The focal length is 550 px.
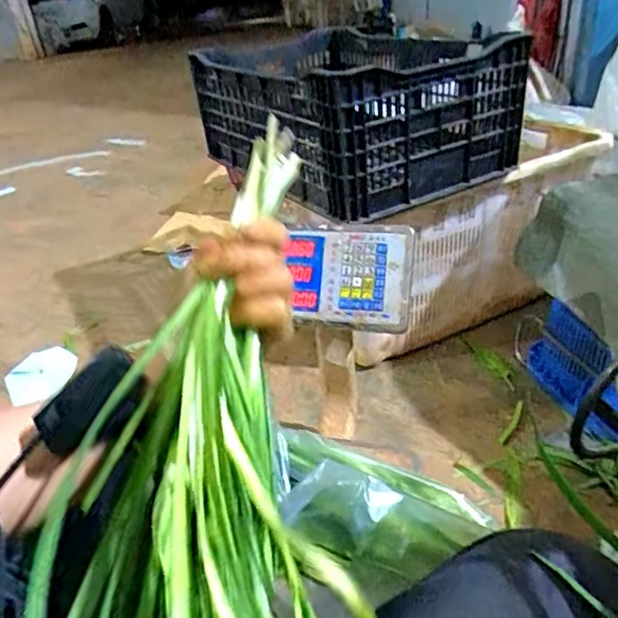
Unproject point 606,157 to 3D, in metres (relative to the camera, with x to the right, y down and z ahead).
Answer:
(0.669, -0.340, 1.241)

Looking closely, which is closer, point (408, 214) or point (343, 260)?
point (343, 260)

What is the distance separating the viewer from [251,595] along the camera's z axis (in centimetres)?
25.6

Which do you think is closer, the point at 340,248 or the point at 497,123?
the point at 340,248

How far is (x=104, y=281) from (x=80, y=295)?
0.303 feet

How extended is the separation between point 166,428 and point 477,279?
0.936m

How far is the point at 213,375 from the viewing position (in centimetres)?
31.3

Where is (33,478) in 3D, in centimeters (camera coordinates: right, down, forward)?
(-17.7, 10.9, 35.4)

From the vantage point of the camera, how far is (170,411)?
1.029 feet

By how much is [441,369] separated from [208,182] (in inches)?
58.80

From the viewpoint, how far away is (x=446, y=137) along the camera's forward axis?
955 mm

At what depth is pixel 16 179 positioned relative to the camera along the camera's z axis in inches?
100.06

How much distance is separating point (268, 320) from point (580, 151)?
1140 mm

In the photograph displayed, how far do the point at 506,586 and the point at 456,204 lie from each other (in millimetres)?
859

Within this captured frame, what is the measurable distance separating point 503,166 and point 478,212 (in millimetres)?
107

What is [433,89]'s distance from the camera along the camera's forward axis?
1.070 m

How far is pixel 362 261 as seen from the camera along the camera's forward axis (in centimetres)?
77.4

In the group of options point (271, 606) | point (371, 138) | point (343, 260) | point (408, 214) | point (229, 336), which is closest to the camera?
point (271, 606)

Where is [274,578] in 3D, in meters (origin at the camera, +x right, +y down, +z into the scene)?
(-0.016, 0.125, 0.257)

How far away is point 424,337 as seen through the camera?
116.4 centimetres

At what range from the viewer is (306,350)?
1181mm

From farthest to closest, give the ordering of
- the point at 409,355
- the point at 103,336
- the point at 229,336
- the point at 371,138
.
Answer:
the point at 103,336 → the point at 409,355 → the point at 371,138 → the point at 229,336
